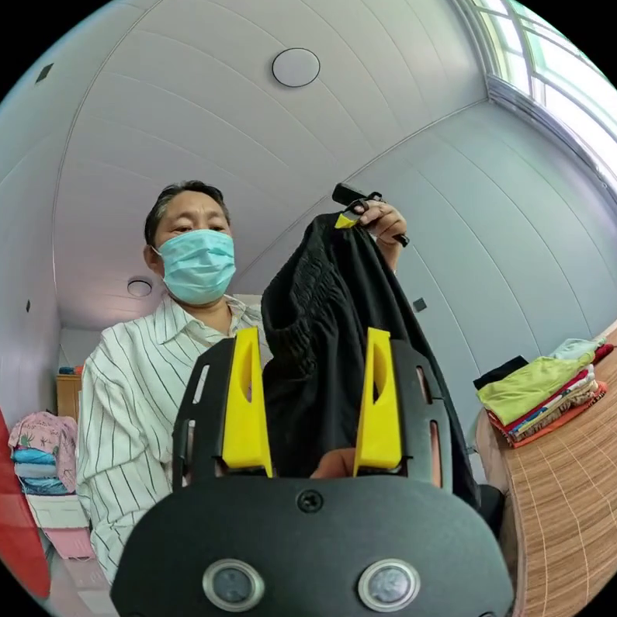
* **the spot at (444,268) range from camera:** 1.80 m.
* **distance from camera to the spot at (490,403):** 0.60 m.
* **sensor-to-spot at (400,198) distance:** 2.16 m.
* **the spot at (441,268) range from camera:** 1.82 m.
* **closer to camera (the spot at (400,188) vs the spot at (455,271)):** The spot at (455,271).
* **the spot at (441,268) to the spot at (400,188) straight line:** 1.07 m.
